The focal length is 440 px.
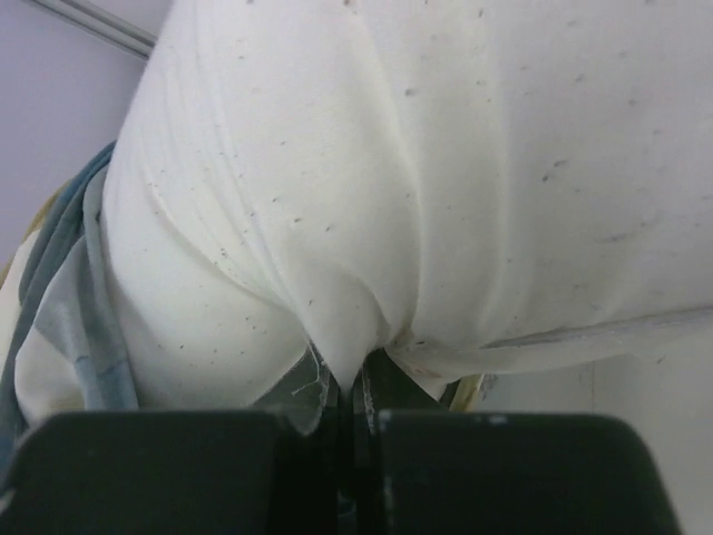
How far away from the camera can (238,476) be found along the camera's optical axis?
0.031 m

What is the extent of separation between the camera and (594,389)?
22.2cm

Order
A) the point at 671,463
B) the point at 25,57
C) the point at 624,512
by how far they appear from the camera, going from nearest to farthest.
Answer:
the point at 624,512 → the point at 671,463 → the point at 25,57

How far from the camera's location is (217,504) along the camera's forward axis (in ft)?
0.097

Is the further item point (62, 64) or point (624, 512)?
point (62, 64)

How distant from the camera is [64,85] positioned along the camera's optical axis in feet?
2.001

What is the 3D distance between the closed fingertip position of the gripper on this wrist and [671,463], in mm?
170

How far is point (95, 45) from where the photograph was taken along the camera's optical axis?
639 mm

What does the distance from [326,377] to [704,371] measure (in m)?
0.194

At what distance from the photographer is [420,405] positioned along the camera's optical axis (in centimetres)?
7.9

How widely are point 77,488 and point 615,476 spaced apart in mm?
38

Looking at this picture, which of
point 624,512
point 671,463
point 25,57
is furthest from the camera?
point 25,57

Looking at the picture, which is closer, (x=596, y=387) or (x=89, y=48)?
(x=596, y=387)

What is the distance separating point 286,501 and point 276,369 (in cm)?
9.4

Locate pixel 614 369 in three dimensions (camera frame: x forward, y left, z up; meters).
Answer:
(0.217, -0.131, -0.051)

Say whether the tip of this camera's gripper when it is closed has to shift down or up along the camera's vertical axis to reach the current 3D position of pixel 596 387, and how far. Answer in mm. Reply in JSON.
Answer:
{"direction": "down", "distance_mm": 40}

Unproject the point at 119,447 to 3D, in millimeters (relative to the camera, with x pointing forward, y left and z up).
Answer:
(32, 18, -13)

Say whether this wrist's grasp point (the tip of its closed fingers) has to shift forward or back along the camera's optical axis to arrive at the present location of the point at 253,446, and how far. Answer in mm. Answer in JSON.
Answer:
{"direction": "back", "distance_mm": 117}

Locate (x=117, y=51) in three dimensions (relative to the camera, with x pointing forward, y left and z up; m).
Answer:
(0.662, 0.364, 0.333)

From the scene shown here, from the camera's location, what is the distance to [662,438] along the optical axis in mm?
201

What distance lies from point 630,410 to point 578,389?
0.024 metres

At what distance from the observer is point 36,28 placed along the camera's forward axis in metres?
0.584

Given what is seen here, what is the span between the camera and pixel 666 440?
7.87 inches

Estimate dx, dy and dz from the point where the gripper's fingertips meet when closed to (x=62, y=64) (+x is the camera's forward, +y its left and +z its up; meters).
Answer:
(0.459, 0.410, 0.309)

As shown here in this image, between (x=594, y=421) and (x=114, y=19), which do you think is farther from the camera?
(x=114, y=19)

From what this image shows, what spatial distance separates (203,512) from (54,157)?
0.726 metres

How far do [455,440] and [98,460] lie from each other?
1.04 inches
